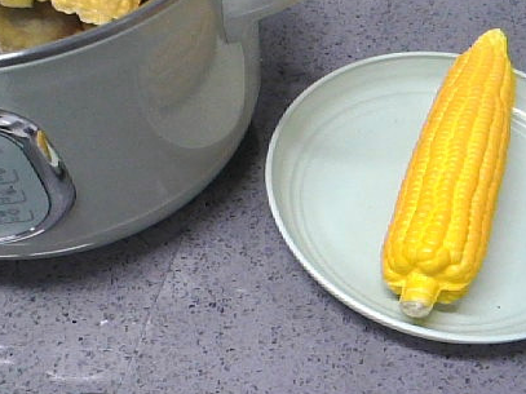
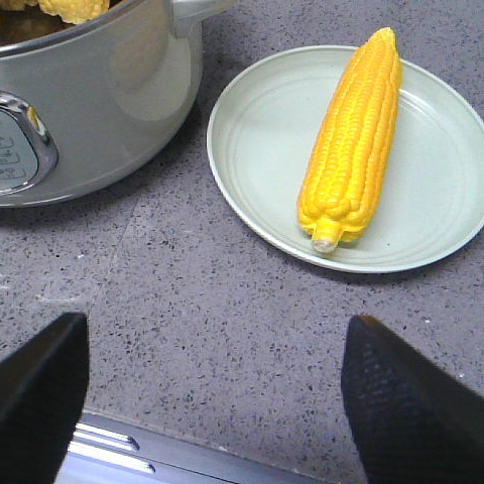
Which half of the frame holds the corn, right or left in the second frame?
Right

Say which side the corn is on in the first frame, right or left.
Right

